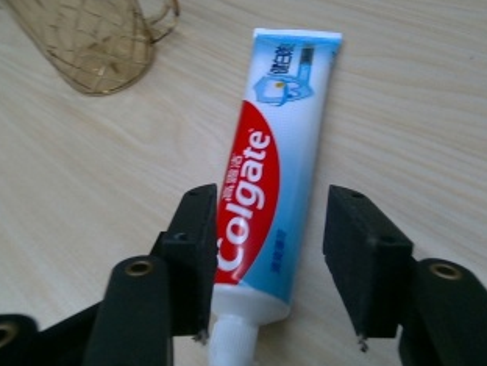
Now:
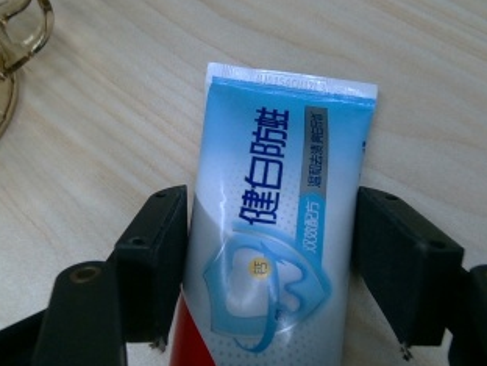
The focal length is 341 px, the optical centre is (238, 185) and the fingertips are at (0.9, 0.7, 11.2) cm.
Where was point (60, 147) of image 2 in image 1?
[176, 75]
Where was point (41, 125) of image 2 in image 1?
[167, 67]
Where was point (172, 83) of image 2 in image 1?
[235, 45]
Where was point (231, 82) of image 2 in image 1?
[266, 35]
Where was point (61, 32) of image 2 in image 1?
[177, 31]
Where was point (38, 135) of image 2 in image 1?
[166, 70]
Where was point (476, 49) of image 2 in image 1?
[397, 19]
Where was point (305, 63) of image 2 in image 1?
[305, 28]
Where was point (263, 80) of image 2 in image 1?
[282, 34]
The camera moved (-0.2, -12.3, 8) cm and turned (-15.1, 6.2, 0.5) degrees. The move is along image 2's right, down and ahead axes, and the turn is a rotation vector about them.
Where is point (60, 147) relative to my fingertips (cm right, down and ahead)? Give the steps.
In image 1: (176, 75)
Lens distortion: small
Corrected for the turn = (176, 75) rotated by (15.1, -6.2, -0.5) degrees = (124, -41)
Disparity in y = -41 - 147 = -188 px
Pixels from centre = -41 - 185 = -226 px
Depth = (focal length * move down - pixels from centre * move ahead) / disparity = (341 * (-12.3) - (-226) * 8) / (-188) = (-4194.3 - (-1808)) / (-188) = -2386.3 / (-188) = 12.7 cm
Right of the camera = (x - centre x) * depth / focal length = (60 - 238) * 12.7 / 341 = -6.6 cm
Down from the camera = (y - centre y) * depth / focal length = (147 - 185) * 12.7 / 341 = -1.4 cm
Offset = (right, down, depth) - fingertips = (-6.6, -1.4, 12.7) - (0.9, 0.7, 11.2) = (-7.5, -2.1, 1.5) cm
Would the fingertips close on that exact spot? no
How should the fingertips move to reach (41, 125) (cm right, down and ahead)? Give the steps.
In image 1: (167, 67)
Lens distortion: small
Corrected for the turn = (167, 67) rotated by (15.1, -6.2, -0.5) degrees = (112, -52)
Disparity in y = -52 - 125 = -177 px
Pixels from centre = -52 - 185 = -237 px
Depth = (focal length * move down - pixels from centre * move ahead) / disparity = (341 * (-12.3) - (-237) * 8) / (-177) = (-4194.3 - (-1896)) / (-177) = -2298.3 / (-177) = 13.0 cm
Right of the camera = (x - centre x) * depth / focal length = (41 - 238) * 13.0 / 341 = -7.5 cm
Down from the camera = (y - centre y) * depth / focal length = (125 - 185) * 13.0 / 341 = -2.3 cm
Offset = (right, down, depth) - fingertips = (-7.5, -2.3, 13.0) - (0.9, 0.7, 11.2) = (-8.4, -3.0, 1.8) cm
Would the fingertips close on that exact spot? no
